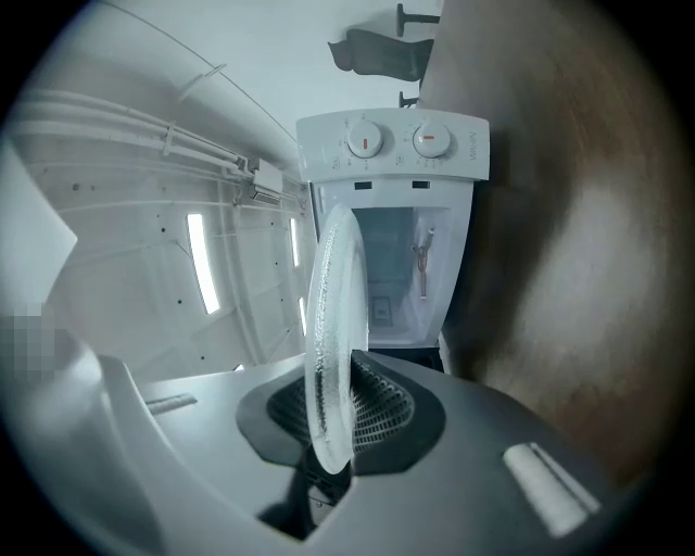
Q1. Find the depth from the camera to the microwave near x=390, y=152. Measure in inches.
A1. 6.3

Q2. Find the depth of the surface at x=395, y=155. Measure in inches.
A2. 6.4

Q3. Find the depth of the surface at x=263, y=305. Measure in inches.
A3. 143.4

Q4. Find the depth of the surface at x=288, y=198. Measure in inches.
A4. 159.1

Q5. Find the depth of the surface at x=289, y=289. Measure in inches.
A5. 179.9

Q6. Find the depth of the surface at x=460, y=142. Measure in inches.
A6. 5.4

